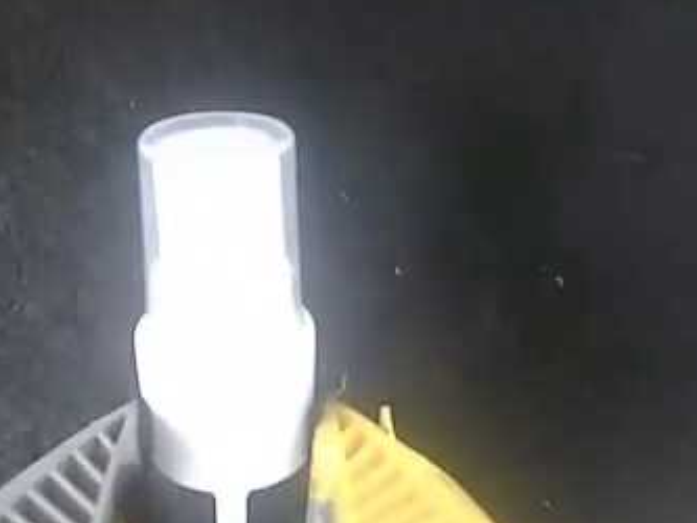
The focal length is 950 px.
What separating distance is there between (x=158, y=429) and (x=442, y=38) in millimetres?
93

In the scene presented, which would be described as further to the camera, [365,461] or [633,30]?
[633,30]

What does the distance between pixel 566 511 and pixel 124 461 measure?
0.123 m

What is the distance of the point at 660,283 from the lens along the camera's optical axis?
194mm

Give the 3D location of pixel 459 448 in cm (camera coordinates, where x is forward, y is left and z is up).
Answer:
(20.1, -2.3, -4.0)

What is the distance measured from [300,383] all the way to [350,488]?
0.015 m

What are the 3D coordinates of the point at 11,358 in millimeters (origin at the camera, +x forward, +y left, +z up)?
(188, 68, -20)

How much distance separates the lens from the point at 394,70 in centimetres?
17.8

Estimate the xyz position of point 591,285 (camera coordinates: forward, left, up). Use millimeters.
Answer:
(193, -48, -5)

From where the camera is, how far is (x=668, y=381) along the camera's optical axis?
200 millimetres

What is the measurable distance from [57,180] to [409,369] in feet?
0.261

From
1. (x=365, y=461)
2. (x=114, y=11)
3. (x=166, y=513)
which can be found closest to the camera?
(x=365, y=461)

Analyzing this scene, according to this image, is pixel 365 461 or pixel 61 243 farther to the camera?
pixel 61 243

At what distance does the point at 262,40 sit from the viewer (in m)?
0.175

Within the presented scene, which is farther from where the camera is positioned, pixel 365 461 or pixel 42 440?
pixel 42 440

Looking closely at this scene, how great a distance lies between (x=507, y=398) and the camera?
199 millimetres

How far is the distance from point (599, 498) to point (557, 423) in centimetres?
2.1

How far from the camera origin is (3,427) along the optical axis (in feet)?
0.628

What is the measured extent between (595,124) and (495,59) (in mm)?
23

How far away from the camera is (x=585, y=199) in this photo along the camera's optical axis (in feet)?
0.617

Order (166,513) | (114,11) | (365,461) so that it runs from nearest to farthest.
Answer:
(365,461) < (114,11) < (166,513)

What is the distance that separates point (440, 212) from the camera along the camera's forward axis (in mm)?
186

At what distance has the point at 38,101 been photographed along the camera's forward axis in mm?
174
